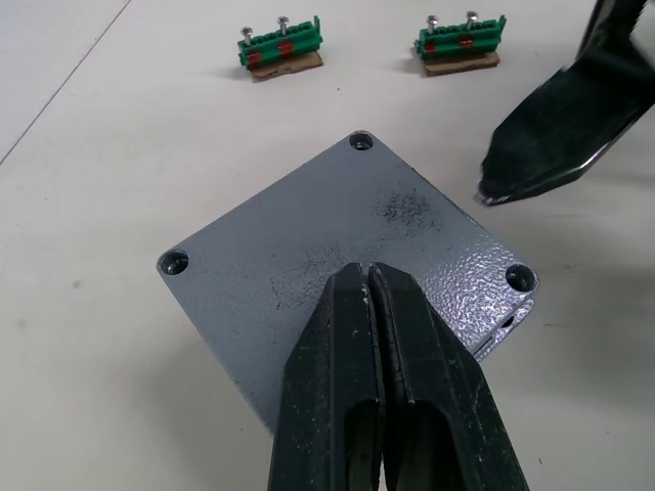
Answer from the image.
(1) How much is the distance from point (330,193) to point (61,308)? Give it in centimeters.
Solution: 12.2
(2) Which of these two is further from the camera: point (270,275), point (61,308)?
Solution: point (61,308)
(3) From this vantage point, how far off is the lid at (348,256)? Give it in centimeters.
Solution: 11.1
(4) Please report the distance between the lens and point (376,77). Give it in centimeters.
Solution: 22.9
